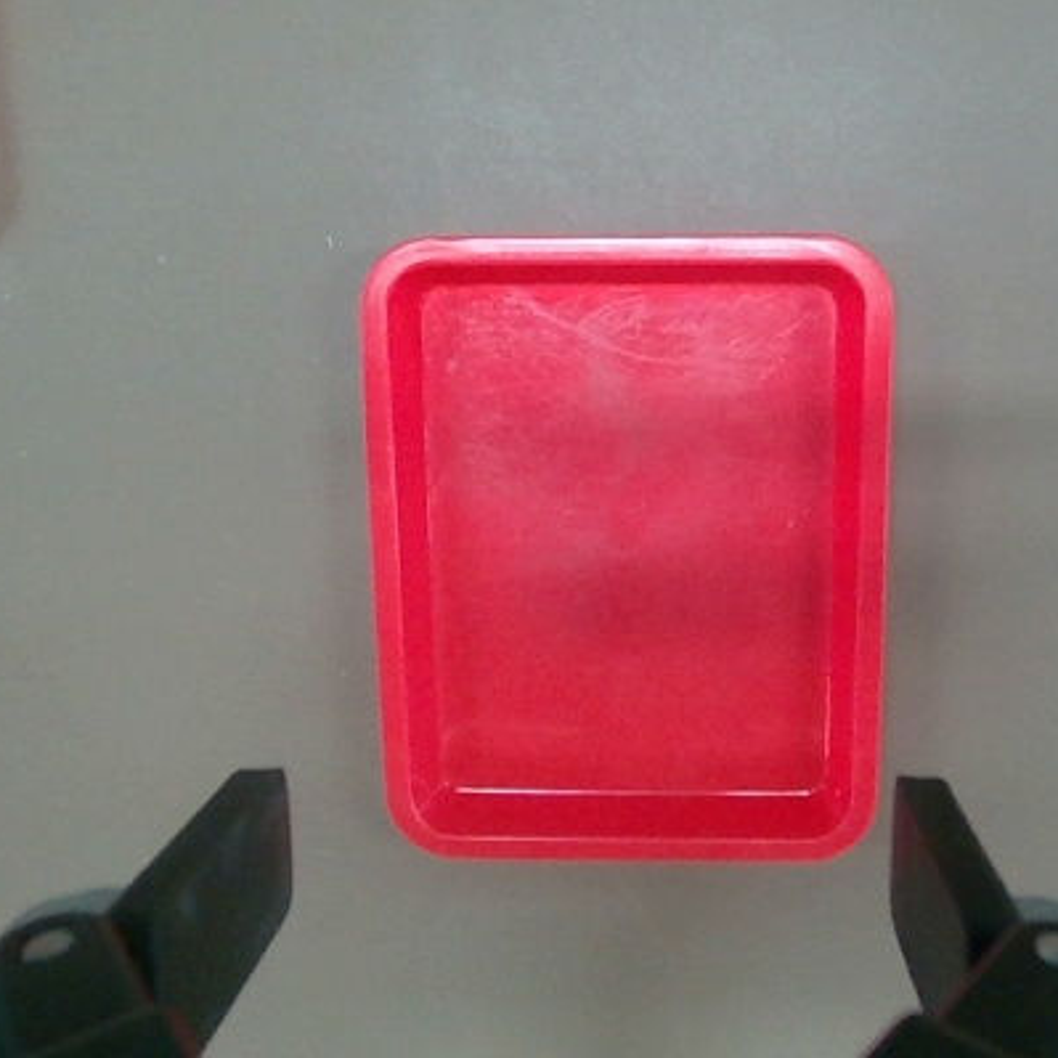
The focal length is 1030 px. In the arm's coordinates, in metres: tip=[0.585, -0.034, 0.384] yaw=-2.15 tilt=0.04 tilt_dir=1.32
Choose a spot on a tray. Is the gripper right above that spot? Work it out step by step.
Tray: at (629, 433)
Where the gripper would land: (668, 444)
Gap right in the image ≈ -0.020 m
Gap up in the image ≈ 0.006 m
Image right, in the arm's axes = (cos(yaw), sin(yaw)) = (cos(-2.15), sin(-2.15)) = (-0.547, -0.837)
Image up, in the arm's axes = (-sin(yaw), cos(yaw)) = (0.837, -0.547)
Move = gap right · image right + gap up · image up = -0.020 · (-0.547, -0.837) + 0.006 · (0.837, -0.547) = (0.016, 0.013) m
New position = tip + move = (0.585, -0.034) + (0.016, 0.013) = (0.601, -0.021) m
Distance to move = √(0.016² + 0.013²) = 0.021 m
Lined up (within 0.02 m)? 0.021 ≥ 0.02, so no
